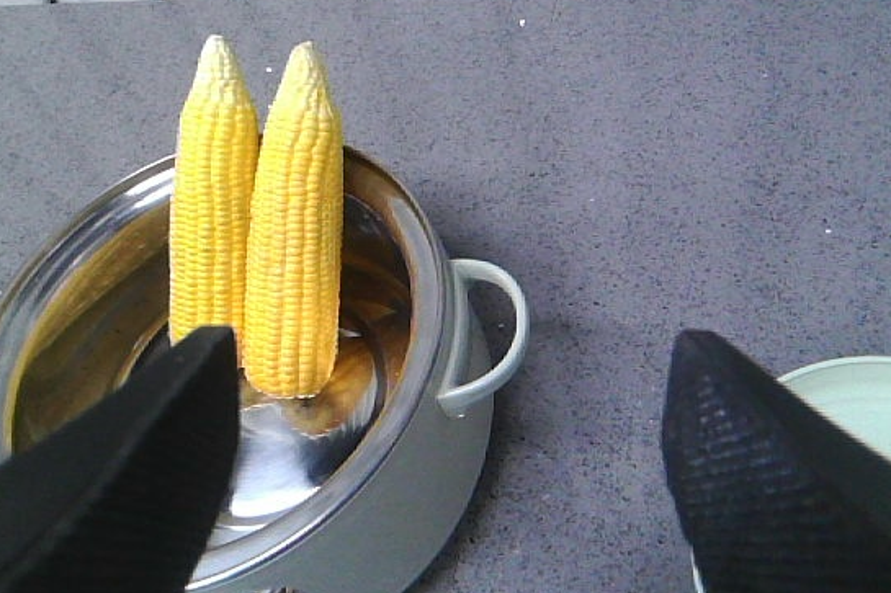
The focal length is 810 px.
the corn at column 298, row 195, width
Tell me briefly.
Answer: Maybe 4.4 cm.
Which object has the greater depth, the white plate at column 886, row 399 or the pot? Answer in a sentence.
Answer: The white plate is farther.
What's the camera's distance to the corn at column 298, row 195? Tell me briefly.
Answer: 39.7 cm.
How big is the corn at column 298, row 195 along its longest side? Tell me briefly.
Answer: Roughly 17.8 cm at its longest.
